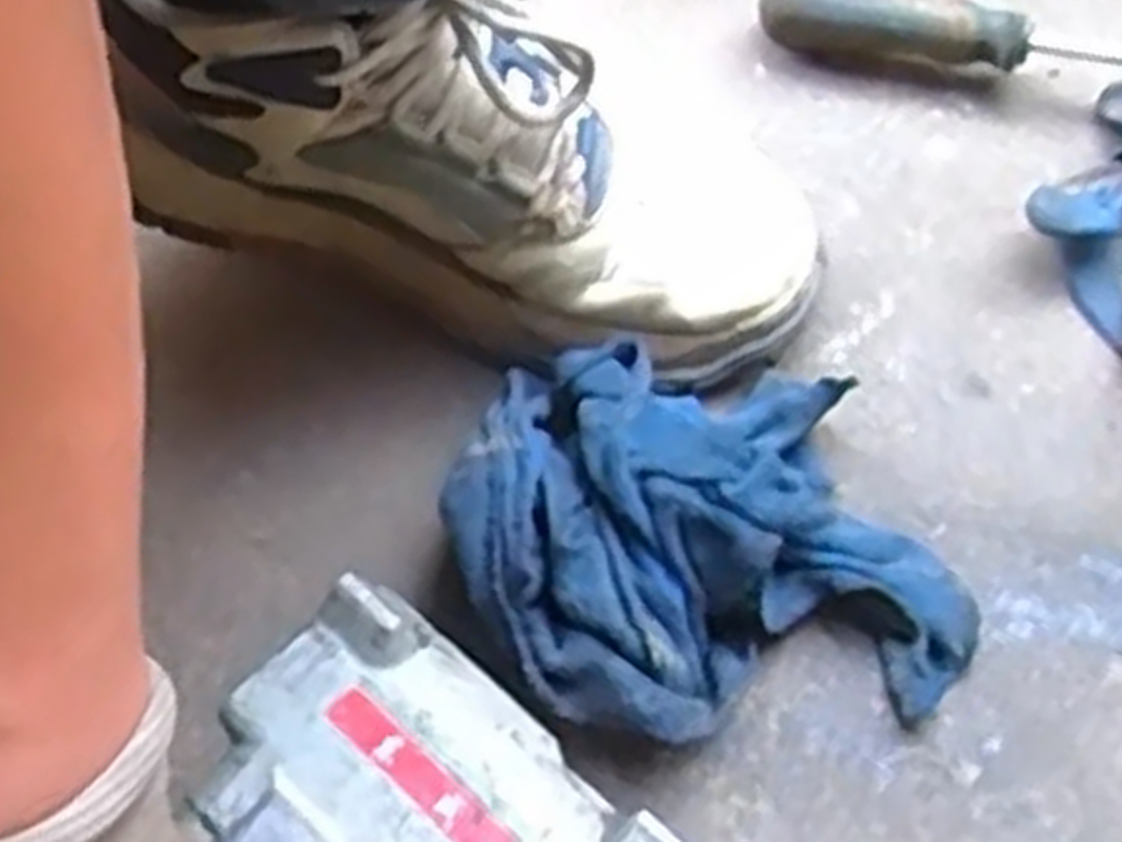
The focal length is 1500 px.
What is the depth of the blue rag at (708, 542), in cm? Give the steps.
Edge pixels: (468, 602), (977, 605)
True size ≈ 16.1 cm
Size in the image = √((977 - 468)² + (605 - 602)²) = 509 px
Depth = focal length · true size / size in the image = 1500 · 16.1 / 509 = 47.4 cm
